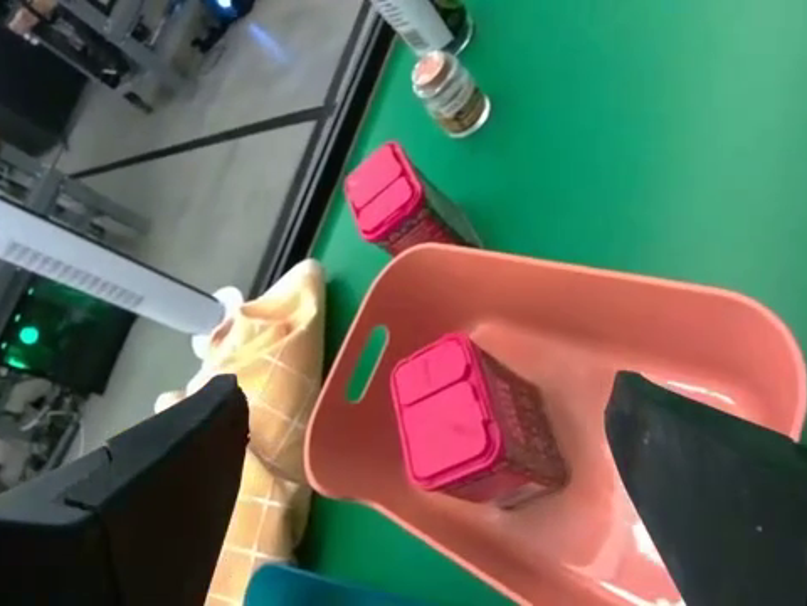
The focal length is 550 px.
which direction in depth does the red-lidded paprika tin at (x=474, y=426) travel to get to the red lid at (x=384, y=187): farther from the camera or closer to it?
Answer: Farther.
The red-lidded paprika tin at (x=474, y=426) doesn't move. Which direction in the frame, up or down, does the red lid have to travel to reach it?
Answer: Down.
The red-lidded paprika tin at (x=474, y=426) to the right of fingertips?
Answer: Yes.
